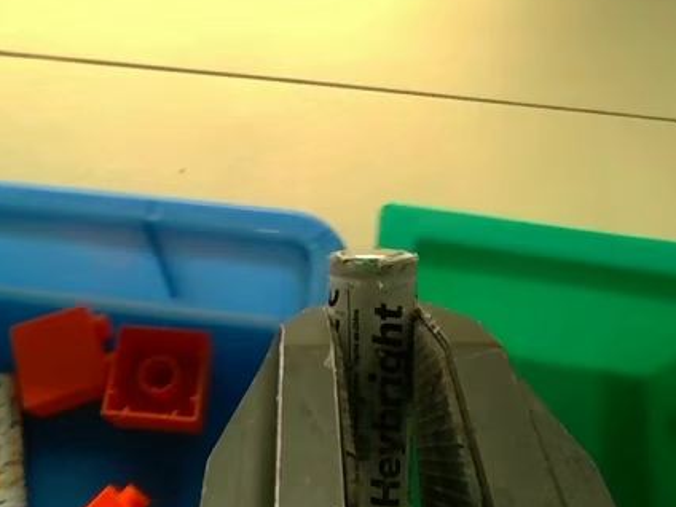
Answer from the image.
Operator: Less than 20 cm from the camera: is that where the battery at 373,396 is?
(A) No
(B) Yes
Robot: B
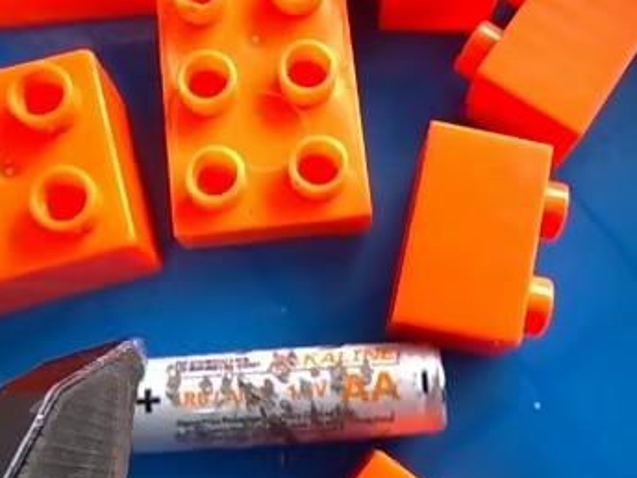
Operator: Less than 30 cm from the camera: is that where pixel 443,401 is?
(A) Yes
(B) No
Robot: A
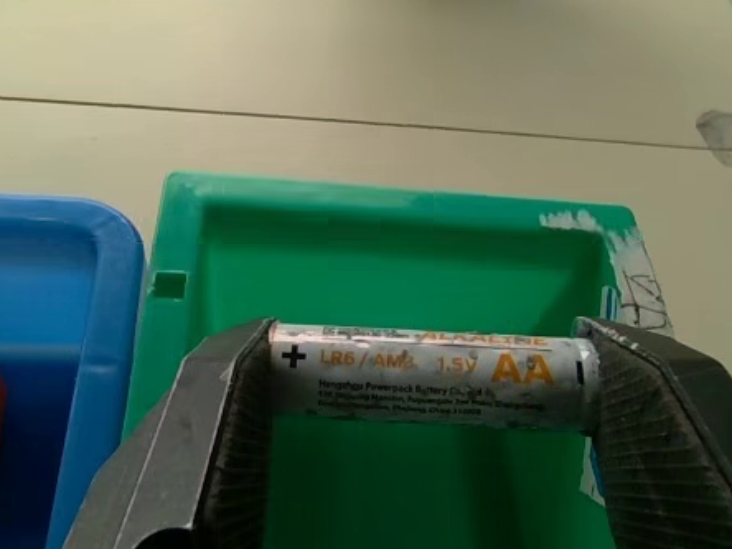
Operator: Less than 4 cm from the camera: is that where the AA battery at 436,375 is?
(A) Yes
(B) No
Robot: B
